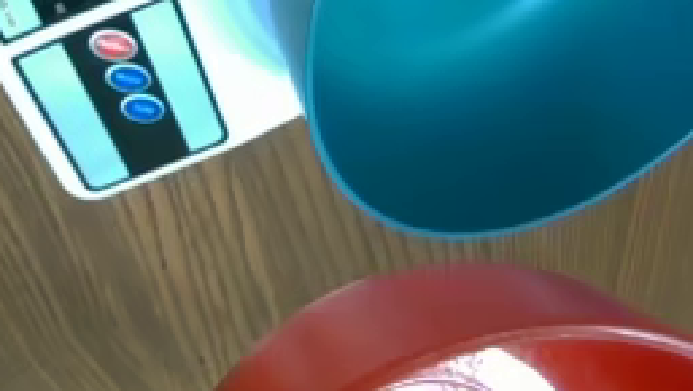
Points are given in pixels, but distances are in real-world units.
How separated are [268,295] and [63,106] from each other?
171 mm

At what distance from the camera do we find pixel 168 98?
0.961 feet

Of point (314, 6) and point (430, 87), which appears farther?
point (430, 87)

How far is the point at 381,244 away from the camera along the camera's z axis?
438mm

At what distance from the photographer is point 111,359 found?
0.399 metres

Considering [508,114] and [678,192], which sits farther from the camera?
[678,192]

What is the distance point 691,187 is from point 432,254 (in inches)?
6.98

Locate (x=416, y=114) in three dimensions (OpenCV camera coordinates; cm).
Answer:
(2.2, -2.7, 29.8)

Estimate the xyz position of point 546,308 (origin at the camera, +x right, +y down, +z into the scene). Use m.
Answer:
(0.017, 0.010, 0.083)

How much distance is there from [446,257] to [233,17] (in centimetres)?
22.5

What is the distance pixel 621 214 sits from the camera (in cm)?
52.6

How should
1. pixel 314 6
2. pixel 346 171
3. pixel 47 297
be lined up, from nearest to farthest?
pixel 314 6
pixel 346 171
pixel 47 297

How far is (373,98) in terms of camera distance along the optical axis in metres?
0.288

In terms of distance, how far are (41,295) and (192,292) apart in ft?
0.233

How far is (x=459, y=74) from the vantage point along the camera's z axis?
0.310 meters

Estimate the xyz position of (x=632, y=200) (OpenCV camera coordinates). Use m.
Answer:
(0.156, 0.002, 0.522)

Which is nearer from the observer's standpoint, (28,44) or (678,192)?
(28,44)

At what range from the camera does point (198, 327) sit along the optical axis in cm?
41.3

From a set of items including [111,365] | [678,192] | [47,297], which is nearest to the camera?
[47,297]

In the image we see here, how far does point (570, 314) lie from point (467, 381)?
0.023m

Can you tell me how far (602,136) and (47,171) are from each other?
0.193 m

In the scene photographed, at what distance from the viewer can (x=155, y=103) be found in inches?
11.53

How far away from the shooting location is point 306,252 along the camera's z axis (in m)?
0.414
